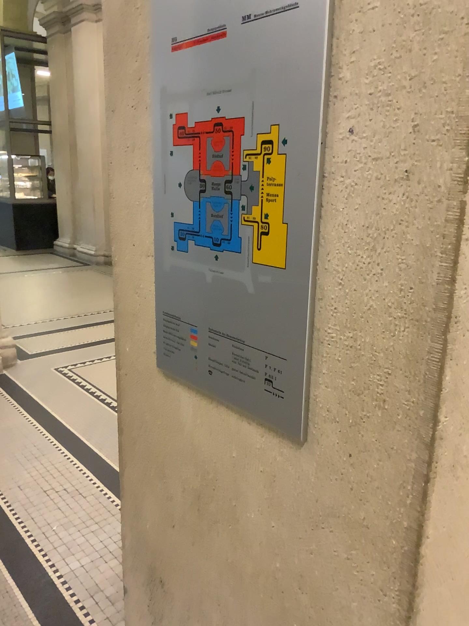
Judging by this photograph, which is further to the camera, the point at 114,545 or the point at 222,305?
the point at 114,545

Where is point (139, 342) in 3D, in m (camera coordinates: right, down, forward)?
(-0.22, 0.08, 1.20)

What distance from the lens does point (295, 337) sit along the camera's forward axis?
0.80 meters

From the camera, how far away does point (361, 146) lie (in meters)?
0.68

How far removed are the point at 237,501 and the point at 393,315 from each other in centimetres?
53

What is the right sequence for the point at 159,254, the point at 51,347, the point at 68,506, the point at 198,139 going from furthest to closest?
the point at 51,347
the point at 68,506
the point at 159,254
the point at 198,139

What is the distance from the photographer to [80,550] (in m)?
2.23

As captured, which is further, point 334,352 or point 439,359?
point 334,352

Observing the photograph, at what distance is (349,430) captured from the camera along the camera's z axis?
763mm

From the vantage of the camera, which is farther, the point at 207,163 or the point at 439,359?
the point at 207,163

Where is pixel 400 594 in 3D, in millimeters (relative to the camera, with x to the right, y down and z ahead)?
(237, 408, 739)

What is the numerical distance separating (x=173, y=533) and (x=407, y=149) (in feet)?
3.25

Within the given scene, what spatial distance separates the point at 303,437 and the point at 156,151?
1.97ft

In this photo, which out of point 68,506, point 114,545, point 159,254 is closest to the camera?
point 159,254

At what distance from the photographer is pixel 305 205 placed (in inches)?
29.4

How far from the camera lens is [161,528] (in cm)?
125

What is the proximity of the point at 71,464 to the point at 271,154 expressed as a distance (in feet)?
8.44

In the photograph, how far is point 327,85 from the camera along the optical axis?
2.29 feet

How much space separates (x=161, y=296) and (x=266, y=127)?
1.42ft

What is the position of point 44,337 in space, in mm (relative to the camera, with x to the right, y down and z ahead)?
(-1782, 294, 4895)

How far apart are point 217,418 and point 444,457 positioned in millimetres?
435

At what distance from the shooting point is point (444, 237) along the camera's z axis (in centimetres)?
61

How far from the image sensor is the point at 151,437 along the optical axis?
4.01 feet
